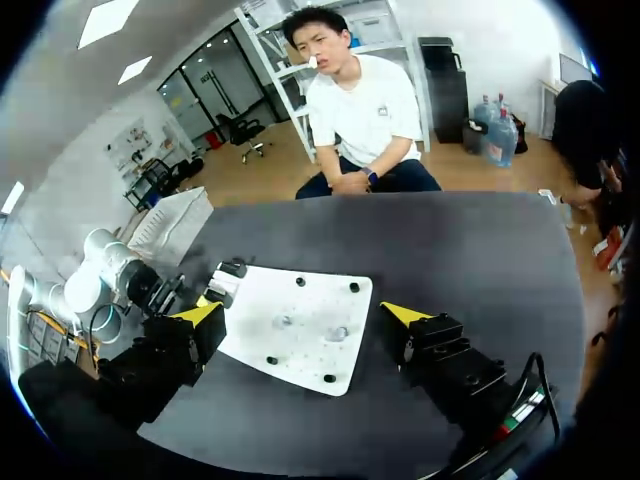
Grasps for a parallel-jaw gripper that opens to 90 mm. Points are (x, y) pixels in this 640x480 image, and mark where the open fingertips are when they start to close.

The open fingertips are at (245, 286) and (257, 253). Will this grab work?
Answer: No

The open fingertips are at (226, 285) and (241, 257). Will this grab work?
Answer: Yes

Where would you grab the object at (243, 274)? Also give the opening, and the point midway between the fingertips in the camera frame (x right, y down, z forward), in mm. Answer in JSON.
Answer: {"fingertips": [[230, 281], [240, 262]], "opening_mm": 43, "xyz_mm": [-132, 70, 365]}

